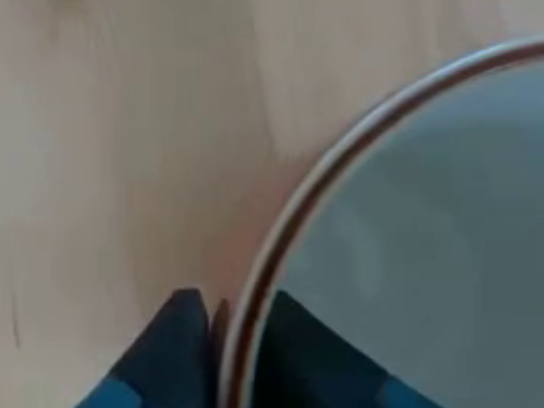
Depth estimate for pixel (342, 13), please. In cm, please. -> 20.4 centimetres
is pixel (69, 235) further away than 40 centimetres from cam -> No
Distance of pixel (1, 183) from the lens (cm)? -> 18.6 centimetres
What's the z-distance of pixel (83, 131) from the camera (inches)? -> 7.5 inches
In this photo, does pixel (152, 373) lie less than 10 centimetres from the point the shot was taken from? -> Yes
